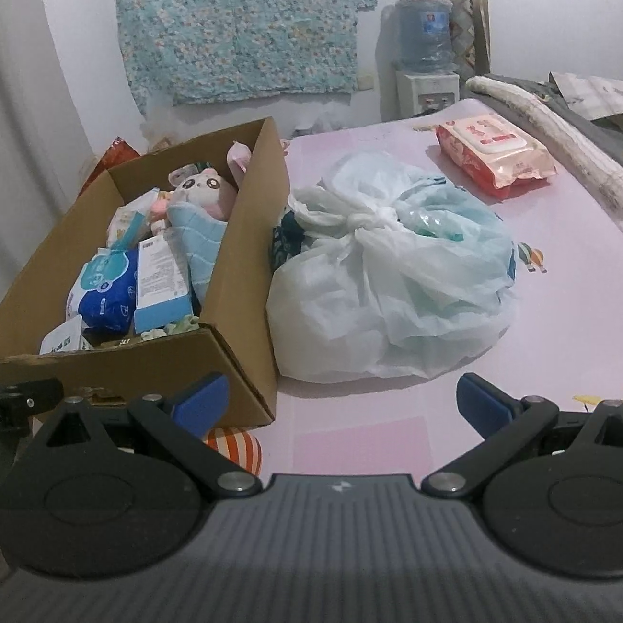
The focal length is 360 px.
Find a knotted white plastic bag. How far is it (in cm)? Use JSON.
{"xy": [374, 297], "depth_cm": 23.9}
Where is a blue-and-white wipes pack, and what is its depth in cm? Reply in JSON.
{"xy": [103, 295], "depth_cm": 34.5}
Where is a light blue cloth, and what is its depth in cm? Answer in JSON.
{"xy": [186, 51], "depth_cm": 128.7}
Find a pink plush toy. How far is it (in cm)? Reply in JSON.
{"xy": [207, 189], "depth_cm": 42.6}
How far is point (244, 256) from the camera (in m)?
0.248
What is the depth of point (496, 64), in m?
1.528
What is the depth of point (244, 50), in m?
1.365
